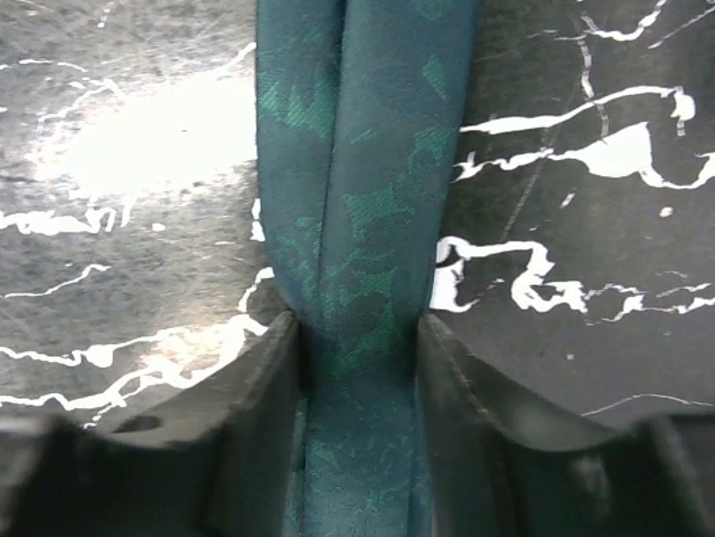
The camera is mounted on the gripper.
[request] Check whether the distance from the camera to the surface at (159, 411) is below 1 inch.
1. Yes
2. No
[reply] 2
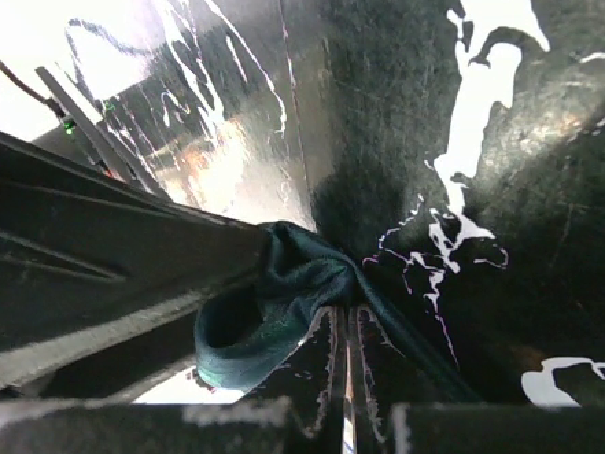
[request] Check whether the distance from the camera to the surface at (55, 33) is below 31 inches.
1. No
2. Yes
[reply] 2
